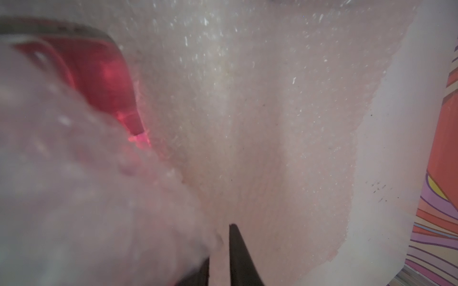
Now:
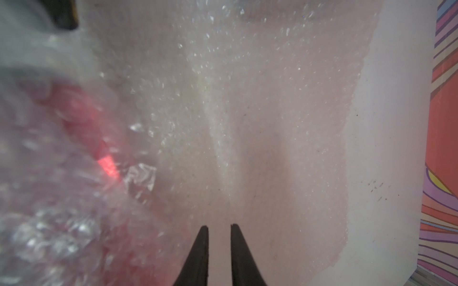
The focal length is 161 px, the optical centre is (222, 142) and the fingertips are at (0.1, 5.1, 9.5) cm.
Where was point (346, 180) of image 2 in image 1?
[353, 179]
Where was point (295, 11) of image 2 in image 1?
out of view
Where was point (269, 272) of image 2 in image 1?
[271, 264]
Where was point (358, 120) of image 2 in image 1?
[372, 120]
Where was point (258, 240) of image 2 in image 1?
[264, 232]
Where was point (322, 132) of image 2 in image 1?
[337, 130]
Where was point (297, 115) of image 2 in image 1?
[315, 110]
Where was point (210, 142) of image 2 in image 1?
[227, 131]
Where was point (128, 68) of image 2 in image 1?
[149, 42]
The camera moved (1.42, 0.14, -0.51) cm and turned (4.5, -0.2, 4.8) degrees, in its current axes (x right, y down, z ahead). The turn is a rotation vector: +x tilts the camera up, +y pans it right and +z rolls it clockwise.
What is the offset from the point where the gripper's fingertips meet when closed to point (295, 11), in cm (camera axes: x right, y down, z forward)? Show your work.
Same point in image 1: out of view, so can't triangulate
Depth by eye ≈ 14.8 cm
Right of the camera ≈ 6.8 cm
Down from the camera ≈ -11.4 cm
From the fingertips = (right, down, depth) − fingertips = (6.8, -11.4, 14.8) − (0.1, 5.1, 9.5) = (6.7, -16.5, 5.3) cm
If I closed now, would that point be between the fingertips? no
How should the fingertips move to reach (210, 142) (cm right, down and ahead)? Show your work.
Same point in image 1: (227, 131)
Lens distortion: small
With the camera's turn undone = (227, 131) rotated by (-4.5, 0.2, -4.8) degrees = (227, 143)
Shift in x = 227 − 210 = 17 px
Pixels from centre = 227 − 222 = 5 px
Depth = (focal length × move right − pixels from centre × move ahead) ÷ shift = (161 × 1.42 − 5 × (-0.51)) ÷ 17 = (228.62 − (-2.55)) ÷ 17 = 231.17 ÷ 17 = 13.6 cm
Right of the camera = (x − centre x) × depth ÷ focal length = (210 − 222) × 13.6 ÷ 161 = -1.0 cm
Down from the camera = (y − centre y) × depth ÷ focal length = (142 − 142) × 13.6 ÷ 161 = 0.0 cm
From the fingertips = (right, down, depth) − fingertips = (-1.0, 0.0, 13.6) − (0.1, 5.1, 9.5) = (-1.1, -5.1, 4.1) cm
If I closed now, would that point be between the fingertips? no
